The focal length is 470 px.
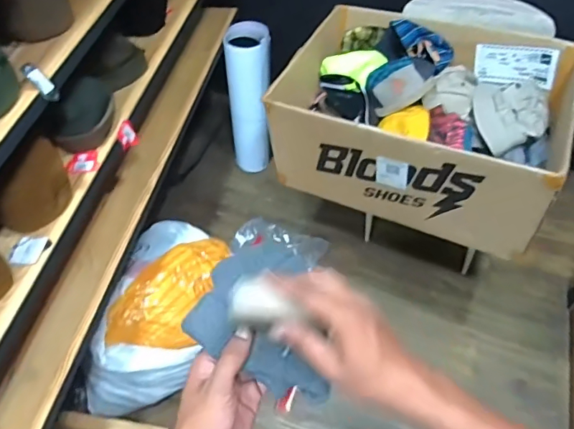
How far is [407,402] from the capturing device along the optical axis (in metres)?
0.41

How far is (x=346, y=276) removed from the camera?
1.66 m

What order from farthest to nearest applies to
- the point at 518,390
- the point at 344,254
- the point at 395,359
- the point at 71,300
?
the point at 344,254 > the point at 518,390 > the point at 71,300 > the point at 395,359

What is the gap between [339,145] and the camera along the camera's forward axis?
1.15 metres

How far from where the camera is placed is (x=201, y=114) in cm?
201.6

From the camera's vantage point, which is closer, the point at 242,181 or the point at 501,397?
the point at 501,397

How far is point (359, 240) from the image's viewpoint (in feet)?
5.90

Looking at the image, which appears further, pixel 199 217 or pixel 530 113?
pixel 199 217

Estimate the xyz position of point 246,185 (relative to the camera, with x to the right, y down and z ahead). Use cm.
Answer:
(-17.5, -13.2, 202.0)

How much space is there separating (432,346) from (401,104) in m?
0.78

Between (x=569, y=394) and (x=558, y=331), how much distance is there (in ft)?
0.65

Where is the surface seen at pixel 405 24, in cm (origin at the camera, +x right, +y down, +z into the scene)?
(33.9, -54.5, 128.3)

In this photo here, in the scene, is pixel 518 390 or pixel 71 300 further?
pixel 518 390

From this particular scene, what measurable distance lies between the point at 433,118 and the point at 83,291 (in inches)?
36.99

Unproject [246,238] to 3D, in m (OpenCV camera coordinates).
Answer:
(-0.154, 0.081, 1.800)

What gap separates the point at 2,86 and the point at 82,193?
0.867 feet

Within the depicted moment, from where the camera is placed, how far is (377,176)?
3.905 feet

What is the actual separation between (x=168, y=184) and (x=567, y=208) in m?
1.52

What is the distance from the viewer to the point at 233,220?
6.239ft

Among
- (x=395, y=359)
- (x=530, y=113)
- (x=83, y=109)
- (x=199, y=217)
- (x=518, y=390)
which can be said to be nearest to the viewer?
(x=395, y=359)

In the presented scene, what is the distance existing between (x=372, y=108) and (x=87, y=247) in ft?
2.68

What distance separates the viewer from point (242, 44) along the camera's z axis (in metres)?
1.54

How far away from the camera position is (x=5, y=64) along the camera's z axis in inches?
29.19
